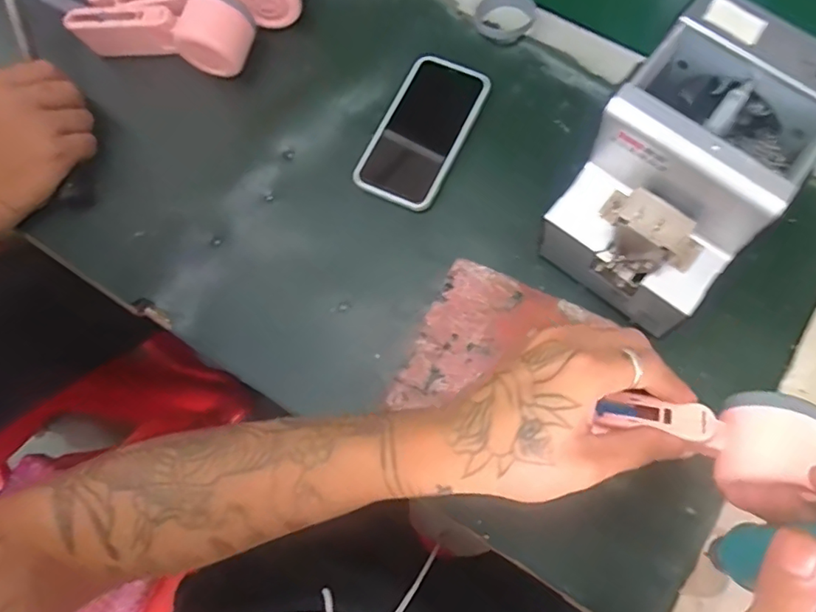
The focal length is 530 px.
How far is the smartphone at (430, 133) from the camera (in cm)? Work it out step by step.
Edges: (457, 64), (386, 200)
Actual span across the view ≈ 14.0 cm
Span in pixels = √((457 - 386)² + (200 - 64)²) = 153 px
Depth = focal length · actual span / span in pixels = 530 · 14.0 / 153 = 48.5 cm
